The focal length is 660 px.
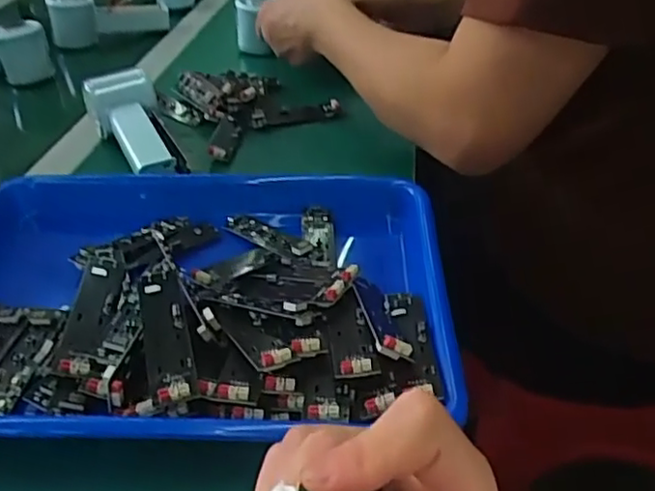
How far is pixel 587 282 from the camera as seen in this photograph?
771 mm

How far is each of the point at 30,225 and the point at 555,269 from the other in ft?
1.83

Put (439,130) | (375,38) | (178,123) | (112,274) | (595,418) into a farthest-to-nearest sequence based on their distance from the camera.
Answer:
1. (595,418)
2. (178,123)
3. (375,38)
4. (439,130)
5. (112,274)

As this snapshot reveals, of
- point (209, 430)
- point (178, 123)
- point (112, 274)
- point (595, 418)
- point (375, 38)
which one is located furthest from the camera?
point (595, 418)

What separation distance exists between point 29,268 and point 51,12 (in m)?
0.48

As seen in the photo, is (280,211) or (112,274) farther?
(280,211)

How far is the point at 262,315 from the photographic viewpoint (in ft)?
1.26

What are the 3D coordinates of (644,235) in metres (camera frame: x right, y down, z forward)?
(0.350, -0.011, 0.728)

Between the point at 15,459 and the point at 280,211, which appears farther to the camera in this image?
the point at 280,211

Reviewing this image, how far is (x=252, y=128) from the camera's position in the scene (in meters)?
0.64

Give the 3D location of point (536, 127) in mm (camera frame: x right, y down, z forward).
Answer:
(158, -89, 497)

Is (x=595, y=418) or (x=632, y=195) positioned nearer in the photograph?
(x=632, y=195)

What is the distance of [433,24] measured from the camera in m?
0.82

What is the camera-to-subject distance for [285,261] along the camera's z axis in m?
0.45

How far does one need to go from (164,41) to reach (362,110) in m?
0.41

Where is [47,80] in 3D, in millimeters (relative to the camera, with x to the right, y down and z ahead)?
(-330, -195, 779)

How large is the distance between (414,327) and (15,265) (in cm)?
33.4

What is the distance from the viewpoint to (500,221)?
28.51 inches

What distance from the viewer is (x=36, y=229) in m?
0.52

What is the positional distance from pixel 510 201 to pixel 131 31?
55.9 cm

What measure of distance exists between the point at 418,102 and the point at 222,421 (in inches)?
11.41

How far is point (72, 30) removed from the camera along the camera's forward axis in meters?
0.89

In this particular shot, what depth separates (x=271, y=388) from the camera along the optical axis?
1.109 ft
